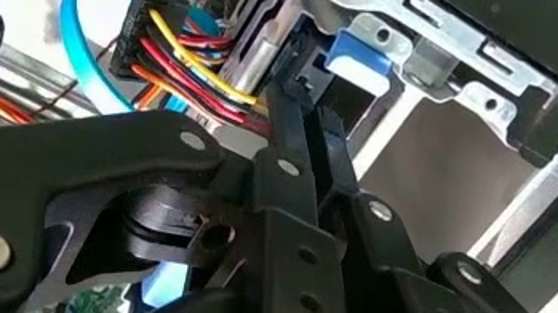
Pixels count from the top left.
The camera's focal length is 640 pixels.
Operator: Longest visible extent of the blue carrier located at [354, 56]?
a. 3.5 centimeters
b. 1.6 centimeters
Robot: b
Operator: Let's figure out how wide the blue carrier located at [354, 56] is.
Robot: 1.0 centimeters
